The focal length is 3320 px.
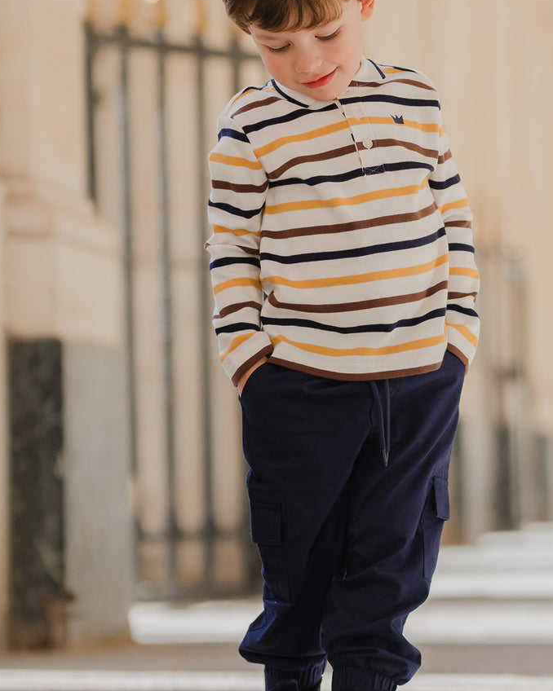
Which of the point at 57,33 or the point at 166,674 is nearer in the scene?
the point at 166,674

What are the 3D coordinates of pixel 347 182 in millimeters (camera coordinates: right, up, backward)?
(105, 244, -4952)

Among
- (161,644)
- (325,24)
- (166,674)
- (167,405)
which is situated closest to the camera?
(325,24)

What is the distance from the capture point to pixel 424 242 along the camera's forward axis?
502cm

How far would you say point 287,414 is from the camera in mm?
4928

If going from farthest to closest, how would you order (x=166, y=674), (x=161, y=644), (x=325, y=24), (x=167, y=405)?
1. (x=167, y=405)
2. (x=161, y=644)
3. (x=166, y=674)
4. (x=325, y=24)

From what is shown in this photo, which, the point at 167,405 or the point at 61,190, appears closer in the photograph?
the point at 61,190

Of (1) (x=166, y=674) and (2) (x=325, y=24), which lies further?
(1) (x=166, y=674)

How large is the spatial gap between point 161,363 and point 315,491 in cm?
811

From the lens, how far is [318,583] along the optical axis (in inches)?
200

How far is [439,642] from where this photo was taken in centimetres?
922

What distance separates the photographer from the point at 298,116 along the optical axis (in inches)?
198

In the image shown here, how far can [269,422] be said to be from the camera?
495 cm

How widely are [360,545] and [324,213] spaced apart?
1.64 ft

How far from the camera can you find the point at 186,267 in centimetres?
1274

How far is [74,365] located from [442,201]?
3677 mm

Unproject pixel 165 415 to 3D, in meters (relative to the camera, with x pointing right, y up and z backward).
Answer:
(-0.38, -0.24, -11.40)

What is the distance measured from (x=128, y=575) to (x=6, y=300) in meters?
0.99

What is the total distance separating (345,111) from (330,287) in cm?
29

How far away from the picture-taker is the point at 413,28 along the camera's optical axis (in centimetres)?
2045

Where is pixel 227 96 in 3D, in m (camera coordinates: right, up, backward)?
(-0.18, 0.94, -12.53)

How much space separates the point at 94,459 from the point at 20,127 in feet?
2.97

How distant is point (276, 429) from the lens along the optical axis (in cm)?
495
